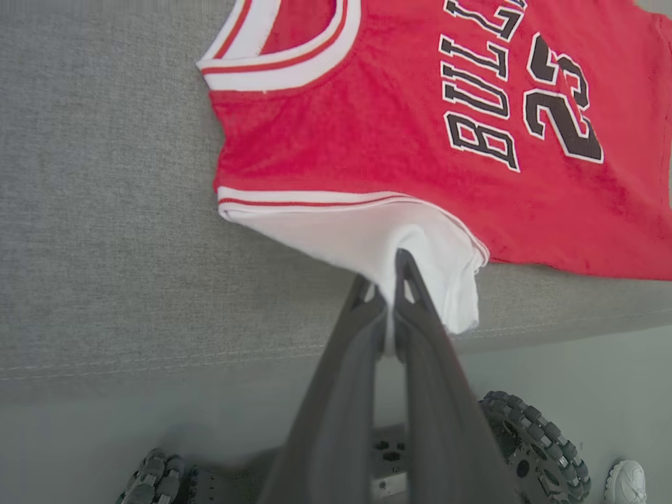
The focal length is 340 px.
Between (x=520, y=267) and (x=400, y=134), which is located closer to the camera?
(x=400, y=134)

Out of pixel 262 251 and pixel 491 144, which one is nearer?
pixel 262 251

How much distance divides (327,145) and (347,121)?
21mm

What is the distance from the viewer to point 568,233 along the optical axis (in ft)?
0.840

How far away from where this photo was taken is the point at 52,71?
16.6 centimetres

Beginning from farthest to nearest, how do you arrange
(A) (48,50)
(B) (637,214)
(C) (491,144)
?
(B) (637,214), (C) (491,144), (A) (48,50)

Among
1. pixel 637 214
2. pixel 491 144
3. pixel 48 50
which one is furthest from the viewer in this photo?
pixel 637 214

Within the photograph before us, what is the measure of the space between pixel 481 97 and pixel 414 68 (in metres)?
0.055

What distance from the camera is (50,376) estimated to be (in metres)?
0.182

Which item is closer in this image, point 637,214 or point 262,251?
point 262,251

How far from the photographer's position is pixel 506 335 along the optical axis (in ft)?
0.889

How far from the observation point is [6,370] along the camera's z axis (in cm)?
17.6

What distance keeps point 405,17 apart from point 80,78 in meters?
0.188

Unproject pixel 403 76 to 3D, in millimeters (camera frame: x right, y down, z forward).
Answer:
(44, -114, 214)

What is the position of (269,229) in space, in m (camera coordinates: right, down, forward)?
(-0.033, -0.011, 0.178)

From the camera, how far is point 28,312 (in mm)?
173

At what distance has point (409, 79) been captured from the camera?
0.707ft

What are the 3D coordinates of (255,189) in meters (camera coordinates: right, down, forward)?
(-0.042, -0.034, 0.188)

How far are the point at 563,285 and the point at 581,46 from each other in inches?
8.53

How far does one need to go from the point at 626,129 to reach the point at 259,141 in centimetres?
33.9

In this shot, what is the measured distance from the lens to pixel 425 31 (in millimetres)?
221

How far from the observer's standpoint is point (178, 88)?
0.181m

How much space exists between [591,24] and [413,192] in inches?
10.38
